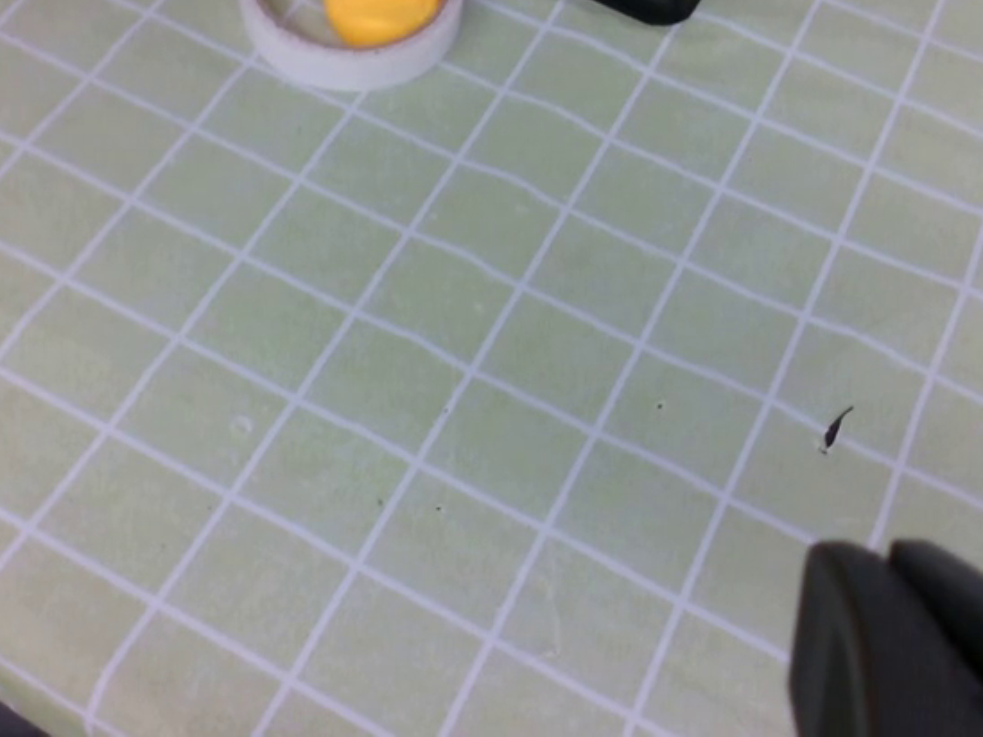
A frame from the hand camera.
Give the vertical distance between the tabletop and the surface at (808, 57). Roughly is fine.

0 cm

